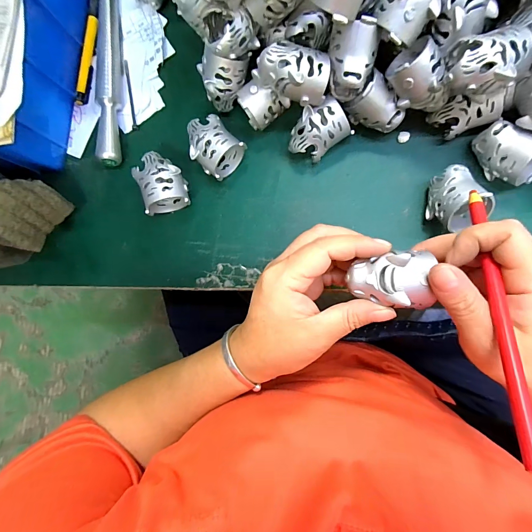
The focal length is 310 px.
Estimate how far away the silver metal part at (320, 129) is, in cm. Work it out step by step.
Edges: (289, 152), (342, 108)
Physical size: about 6.2 cm
Size in the image = sqrt((342 - 289)^2 + (152 - 108)^2) = 69 px
Distance from the camera = focal length * physical size / size in the image = 310 * 6.2 / 69 = 27.9 cm
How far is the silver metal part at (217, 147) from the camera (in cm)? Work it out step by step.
Edges: (189, 122), (235, 170)
Physical size: about 6.3 cm
Size in the image = sqrt((235 - 189)^2 + (170 - 122)^2) = 66 px
Distance from the camera = focal length * physical size / size in the image = 310 * 6.3 / 66 = 29.6 cm
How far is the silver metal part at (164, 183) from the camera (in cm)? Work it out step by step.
Edges: (149, 151), (171, 212)
Physical size: about 6.1 cm
Size in the image = sqrt((171 - 149)^2 + (212 - 151)^2) = 65 px
Distance from the camera = focal length * physical size / size in the image = 310 * 6.1 / 65 = 29.1 cm
